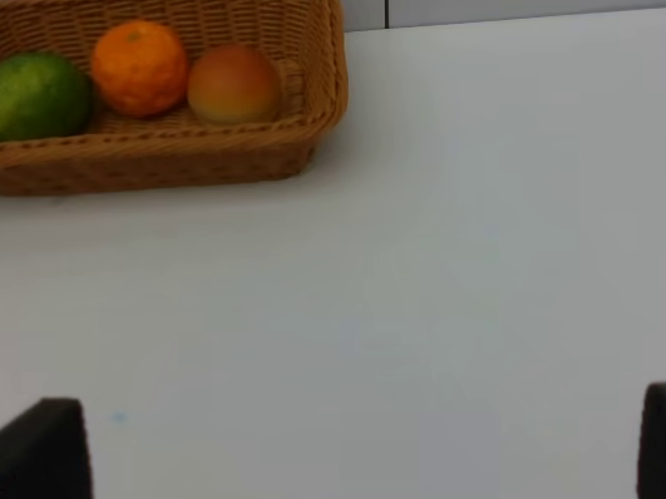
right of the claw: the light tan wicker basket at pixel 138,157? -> No.
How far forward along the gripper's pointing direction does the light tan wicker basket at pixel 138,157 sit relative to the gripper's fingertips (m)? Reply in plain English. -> The approach depth from the fingertips to the light tan wicker basket at pixel 138,157 is about 0.379 m.
